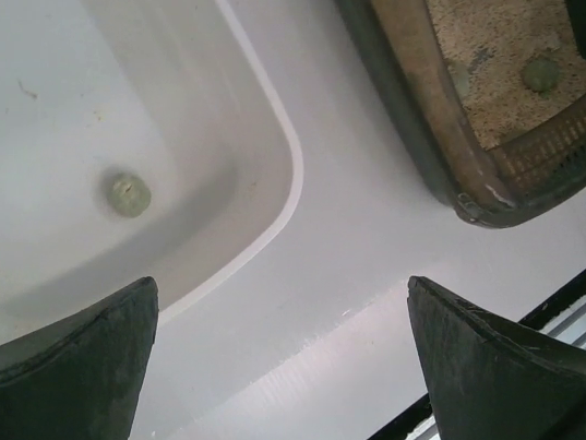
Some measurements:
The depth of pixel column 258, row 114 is 31.6 cm.
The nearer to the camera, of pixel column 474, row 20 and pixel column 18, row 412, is pixel column 18, row 412.
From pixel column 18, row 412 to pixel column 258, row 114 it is 27.0 cm.
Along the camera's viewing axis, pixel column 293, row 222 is 37.8 cm out.
